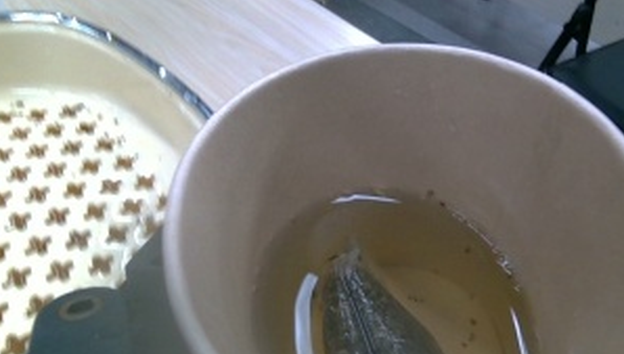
Measured from the camera, the farther of the glossy perforated plastic container @ (19, 191) and pixel (88, 86) is pixel (88, 86).
Pixel (413, 21) and pixel (204, 19) are 149.0 cm apart.
The depth of pixel (204, 19) is 43.3 cm.
Of pixel (468, 28) and pixel (128, 172), the one nearer the lens is pixel (128, 172).
The distance from pixel (476, 38) to the glossy perforated plastic container @ (19, 191) is 179.9 cm.
The z-distance from the camera to pixel (413, 21) is 175.9 cm.
